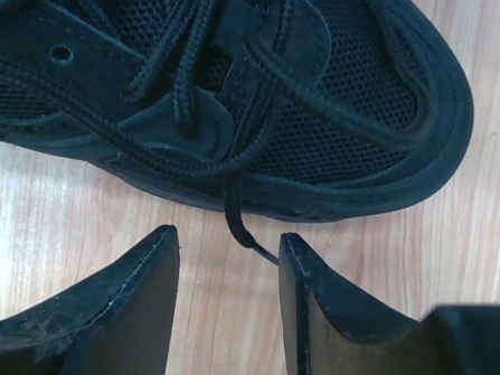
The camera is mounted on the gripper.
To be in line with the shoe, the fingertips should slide 0.4 cm to the left.
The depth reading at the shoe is 9.8 cm.
